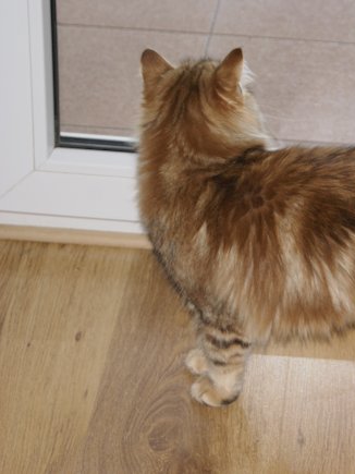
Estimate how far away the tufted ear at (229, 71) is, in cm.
157.4
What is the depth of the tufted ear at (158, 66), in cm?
159.7
